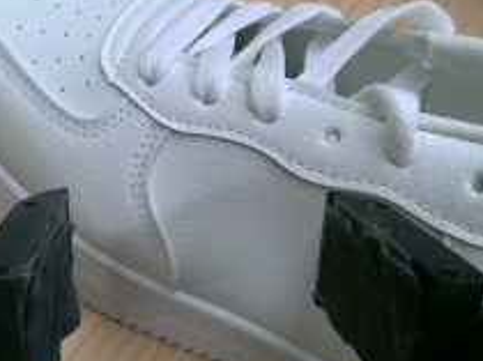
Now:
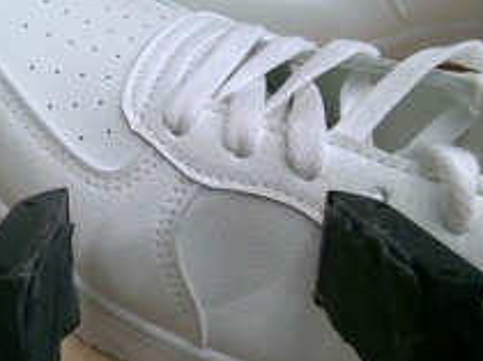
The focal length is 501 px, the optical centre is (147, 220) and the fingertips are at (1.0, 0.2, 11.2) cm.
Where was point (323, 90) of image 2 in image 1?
[286, 46]
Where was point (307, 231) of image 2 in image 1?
[268, 171]
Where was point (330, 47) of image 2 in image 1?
[294, 9]
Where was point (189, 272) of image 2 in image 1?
[160, 213]
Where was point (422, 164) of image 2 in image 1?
[371, 106]
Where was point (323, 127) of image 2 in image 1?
[282, 74]
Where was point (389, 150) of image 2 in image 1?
[345, 95]
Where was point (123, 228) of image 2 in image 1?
[99, 172]
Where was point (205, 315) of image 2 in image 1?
[174, 255]
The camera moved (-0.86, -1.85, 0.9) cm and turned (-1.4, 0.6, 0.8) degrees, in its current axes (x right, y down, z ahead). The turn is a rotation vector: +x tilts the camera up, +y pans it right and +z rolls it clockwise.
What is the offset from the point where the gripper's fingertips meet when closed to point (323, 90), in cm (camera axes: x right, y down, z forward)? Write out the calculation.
In image 1: (286, 46)
Lens distortion: small
Without the rotation = (286, 46) rotated by (1.4, -0.6, -0.8) degrees = (279, 31)
Disparity in y = 31 - 90 = -59 px
Pixels from centre = 31 - 220 = -189 px
Depth = (focal length * move down - pixels from centre * move ahead) / disparity = (501 * (-1.85) - (-189) * 0.9) / (-59) = (-926.85 - (-170.1)) / (-59) = -756.75 / (-59) = 12.8 cm
Right of the camera = (x - centre x) * depth / focal length = (323 - 147) * 12.8 / 501 = 4.5 cm
Down from the camera = (y - centre y) * depth / focal length = (90 - 220) * 12.8 / 501 = -3.3 cm
From the fingertips = (right, down, depth) - fingertips = (4.5, -3.3, 12.8) - (1.0, 0.2, 11.2) = (3.5, -3.5, 1.6) cm
Between the fingers? no
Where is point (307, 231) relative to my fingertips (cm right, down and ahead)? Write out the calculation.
In image 1: (268, 171)
Lens distortion: small
Without the rotation = (268, 171) rotated by (1.4, -0.6, -0.8) degrees = (262, 157)
Disparity in y = 157 - 231 = -74 px
Pixels from centre = 157 - 220 = -63 px
Depth = (focal length * move down - pixels from centre * move ahead) / disparity = (501 * (-1.85) - (-63) * 0.9) / (-74) = (-926.85 - (-56.7)) / (-74) = -870.15 / (-74) = 11.8 cm
Right of the camera = (x - centre x) * depth / focal length = (307 - 147) * 11.8 / 501 = 3.8 cm
Down from the camera = (y - centre y) * depth / focal length = (231 - 220) * 11.8 / 501 = 0.3 cm
From the fingertips = (right, down, depth) - fingertips = (3.8, 0.3, 11.8) - (1.0, 0.2, 11.2) = (2.8, 0.1, 0.6) cm
Between the fingers? maybe
